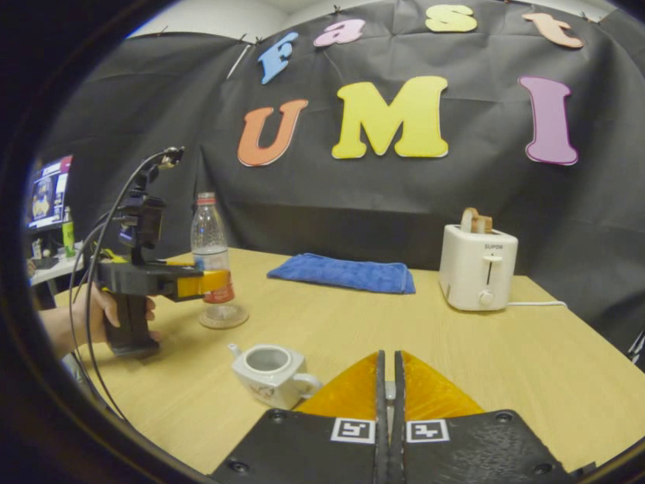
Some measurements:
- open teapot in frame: Yep
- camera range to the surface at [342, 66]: 700mm
